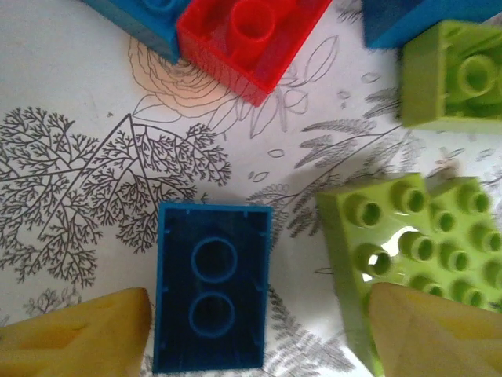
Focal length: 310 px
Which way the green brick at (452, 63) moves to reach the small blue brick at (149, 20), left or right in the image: left.
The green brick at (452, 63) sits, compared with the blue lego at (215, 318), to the right in the photo.
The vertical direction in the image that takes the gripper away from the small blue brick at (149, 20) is down.
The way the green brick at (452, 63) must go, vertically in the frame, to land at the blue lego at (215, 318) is down.
